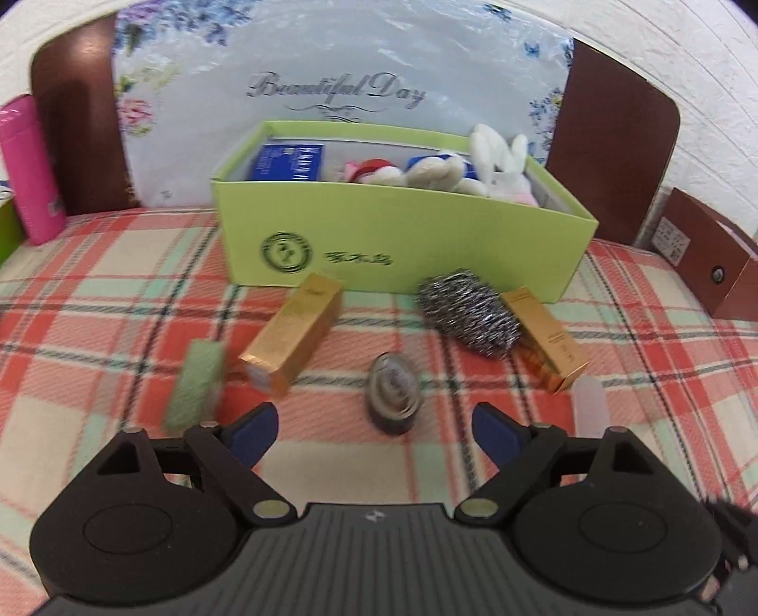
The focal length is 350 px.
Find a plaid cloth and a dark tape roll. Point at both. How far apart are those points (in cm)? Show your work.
Plaid cloth: pixel (119, 285), depth ≈ 24.3 cm
Dark tape roll: pixel (394, 398), depth ≈ 18.7 cm
Offset across the image ≈ 24.1 cm
Depth offset = 24.3 − 18.7 = 5.6 cm
Straight-line distance = √(offset across the image² + depth offset²) = √(24.1² + 5.6²) = 24.7 cm
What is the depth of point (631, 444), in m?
0.072
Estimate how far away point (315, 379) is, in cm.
21.1
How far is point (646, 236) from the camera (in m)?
0.422
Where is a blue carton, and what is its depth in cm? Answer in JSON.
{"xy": [289, 161], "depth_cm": 26.3}
